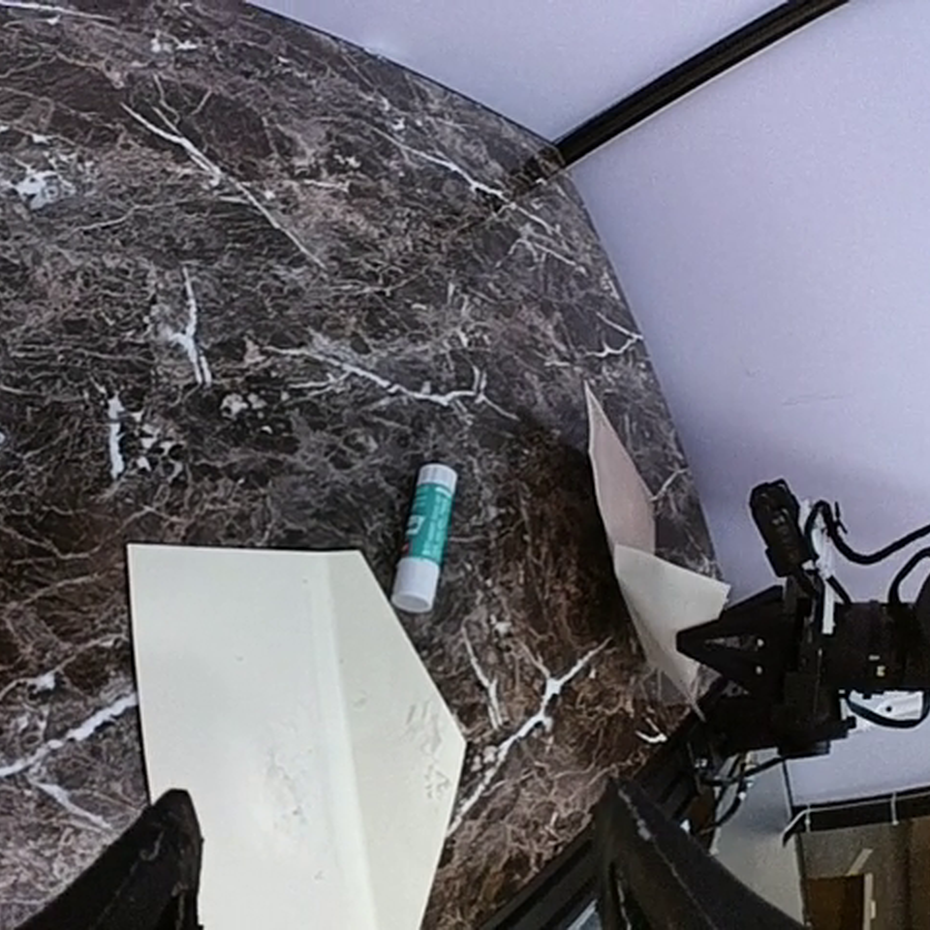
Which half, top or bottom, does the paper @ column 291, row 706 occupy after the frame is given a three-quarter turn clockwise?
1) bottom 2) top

1

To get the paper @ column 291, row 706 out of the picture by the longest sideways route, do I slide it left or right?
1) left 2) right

2

